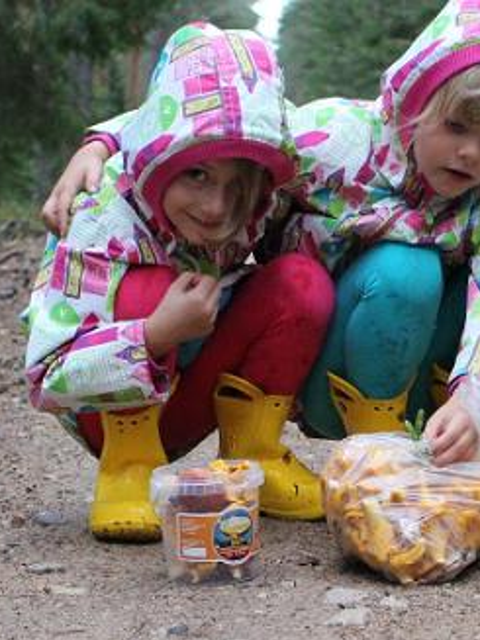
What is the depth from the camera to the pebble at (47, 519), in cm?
367.7
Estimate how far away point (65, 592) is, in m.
3.043
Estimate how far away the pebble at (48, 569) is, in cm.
319.6
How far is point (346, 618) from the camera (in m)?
2.754
